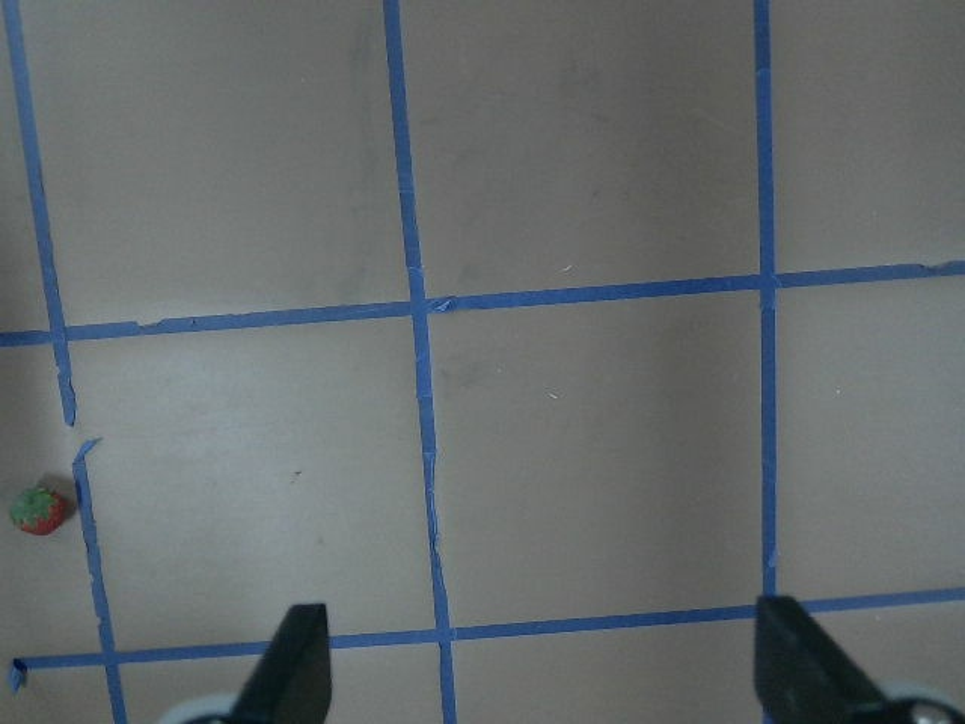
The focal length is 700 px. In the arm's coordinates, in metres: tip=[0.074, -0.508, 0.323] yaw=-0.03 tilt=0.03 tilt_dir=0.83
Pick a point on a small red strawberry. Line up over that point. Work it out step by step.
Small red strawberry: at (38, 512)
Spot straight below the gripper: (498, 409)
Gap right in the picture ≈ -0.306 m
Gap up in the picture ≈ -0.057 m
Picture right, in the arm's axes = (cos(yaw), sin(yaw)) = (cos(-0.03), sin(-0.03)) = (1.000, -0.030)
Picture up, in the arm's axes = (-sin(yaw), cos(yaw)) = (0.030, 1.000)
Move = gap right × picture right + gap up × picture up = -0.306 × (1.000, -0.030) + (-0.057) × (0.030, 1.000) = (-0.308, -0.048) m
New position = tip + move = (0.074, -0.508) + (-0.308, -0.048) = (-0.234, -0.556) m
Distance to move = √((-0.308)² + (-0.048)²) = 0.312 m
Lined up to begin with (within 0.02 m)? 0.312 ≥ 0.02, so no
